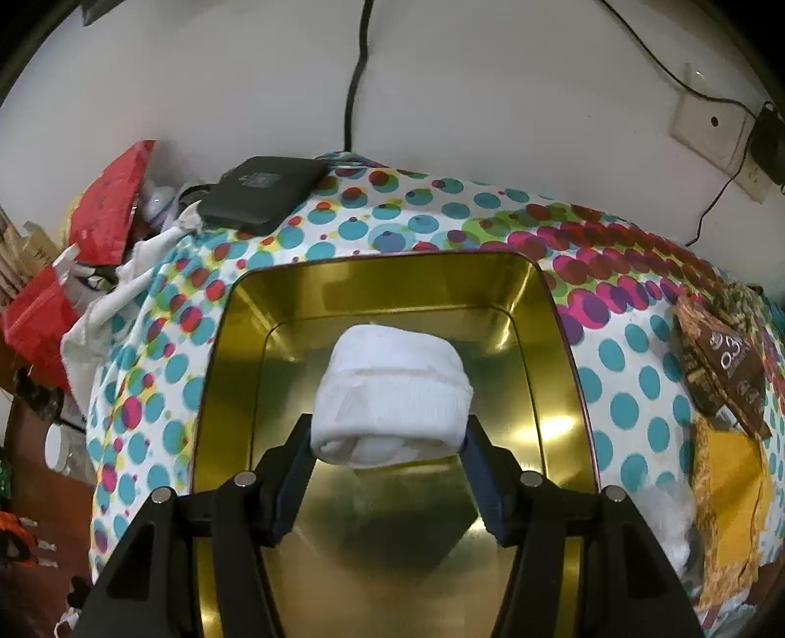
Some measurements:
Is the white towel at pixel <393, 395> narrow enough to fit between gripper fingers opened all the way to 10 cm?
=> Yep.
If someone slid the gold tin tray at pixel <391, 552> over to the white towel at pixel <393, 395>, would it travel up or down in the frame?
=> Up.
